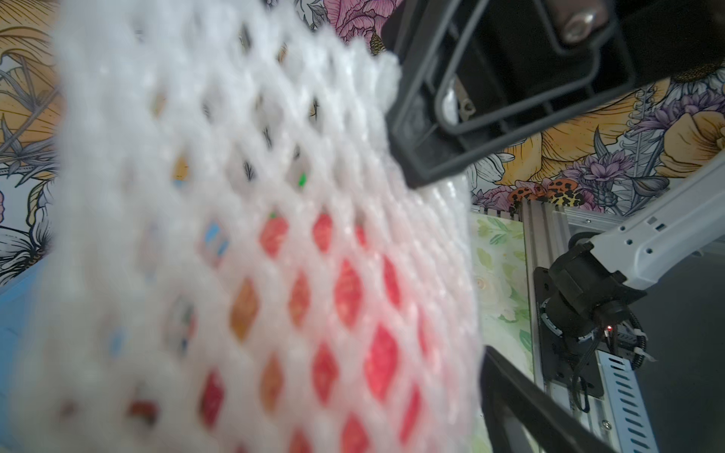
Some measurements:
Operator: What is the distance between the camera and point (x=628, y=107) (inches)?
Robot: 18.5in
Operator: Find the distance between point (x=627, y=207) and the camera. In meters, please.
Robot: 0.570m
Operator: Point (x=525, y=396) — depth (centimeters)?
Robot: 6.9cm
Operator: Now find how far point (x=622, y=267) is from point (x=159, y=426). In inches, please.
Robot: 17.6in
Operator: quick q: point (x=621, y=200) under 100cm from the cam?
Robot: yep
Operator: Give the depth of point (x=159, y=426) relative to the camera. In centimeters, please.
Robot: 4.3cm
